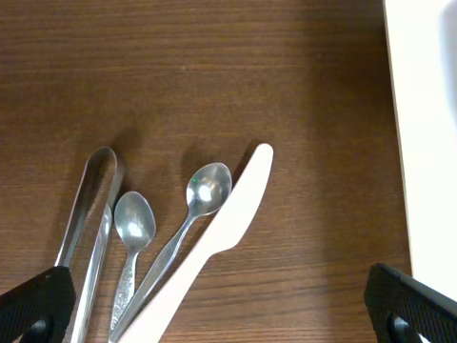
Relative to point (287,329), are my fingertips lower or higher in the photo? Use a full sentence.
The fingertips are higher in the photo.
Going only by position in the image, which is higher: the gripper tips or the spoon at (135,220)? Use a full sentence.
The spoon at (135,220) is higher in the image.
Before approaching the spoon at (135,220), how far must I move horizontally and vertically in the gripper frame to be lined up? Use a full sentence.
Aligning the claw with the spoon at (135,220) in the gripper's frame takes 5.3 centimetres to the left and 4.1 centimetres down.
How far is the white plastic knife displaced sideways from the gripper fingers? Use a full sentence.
The sideways correction needed to align the end effector with the white plastic knife is 0.5 centimetres to the right.
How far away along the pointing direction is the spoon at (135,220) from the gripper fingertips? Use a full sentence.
Along the tool axis, the spoon at (135,220) sits beyond the tool tip by 9.1 centimetres.
